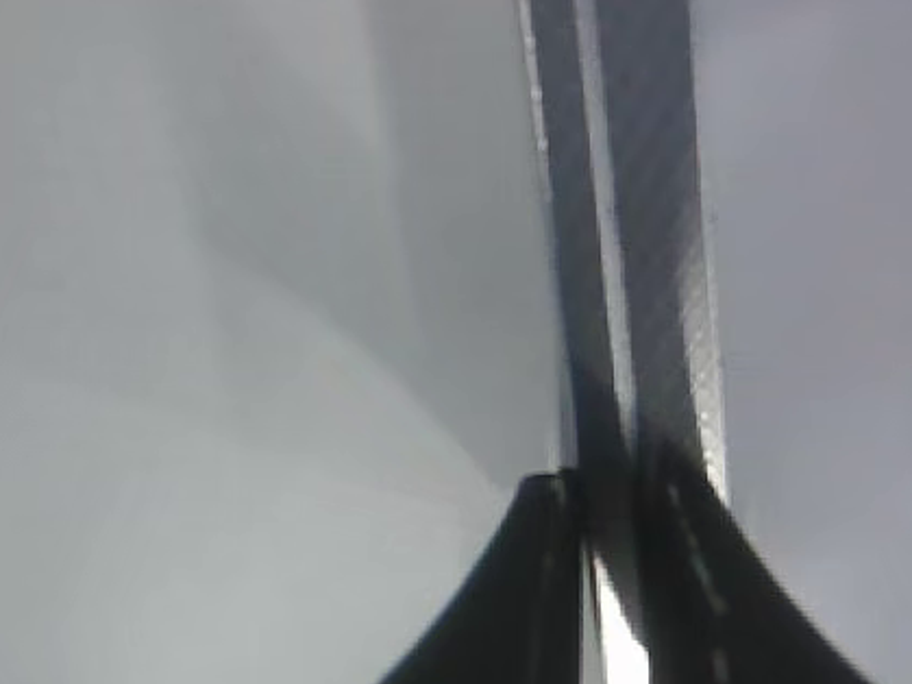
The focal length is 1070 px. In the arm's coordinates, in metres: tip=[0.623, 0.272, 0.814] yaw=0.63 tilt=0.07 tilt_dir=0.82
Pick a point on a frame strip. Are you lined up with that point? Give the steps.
Frame strip: pixel (632, 221)
Going straight down, the gripper lands at: (615, 548)
Error right in the picture ≈ 0.001 m
Error up in the picture ≈ 0.040 m
Picture right, in the arm's axes = (cos(yaw), sin(yaw)) = (cos(0.63), sin(0.63)) = (0.808, 0.589)
Picture up, in the arm's axes = (-sin(yaw), cos(yaw)) = (-0.589, 0.808)
Move = error right * picture right + error up * picture up = 0.001 * (0.808, 0.589) + 0.040 * (-0.589, 0.808) = (-0.023, 0.033) m
Target = tip + move = (0.623, 0.272) + (-0.023, 0.033) = (0.600, 0.305) m
Length of the move = sqrt((-0.023)^2 + 0.033^2) = 0.040 m
Lined up (within 0.02 m)? 0.040 >= 0.02, so no
